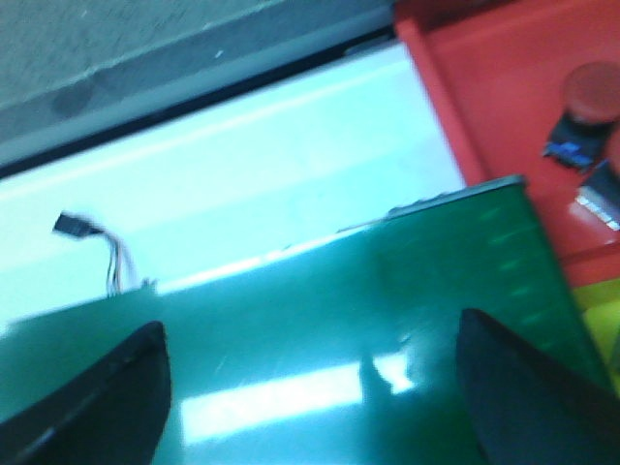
In the hand cam, gripper up or down to aim squarely at the red tray at pixel (494, 67)?
A) down
B) up
B) up
Horizontally speaking, is the red tray at pixel (494, 67) right of the tool tip?
A) Yes
B) No
A) Yes
Is the gripper going to be short of the red tray at pixel (494, 67) even after moving 0.69 m in the direction it points?
A) Yes
B) No
B) No
